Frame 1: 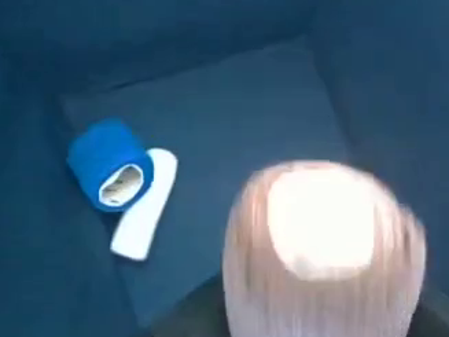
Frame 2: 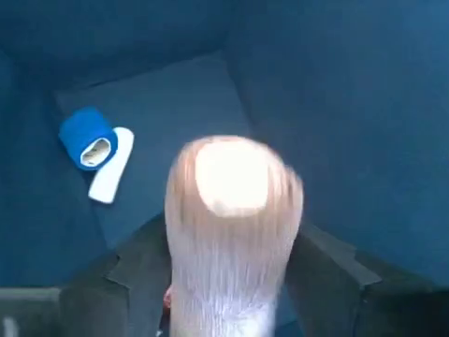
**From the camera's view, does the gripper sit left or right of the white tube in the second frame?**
right

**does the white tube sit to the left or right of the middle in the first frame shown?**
left

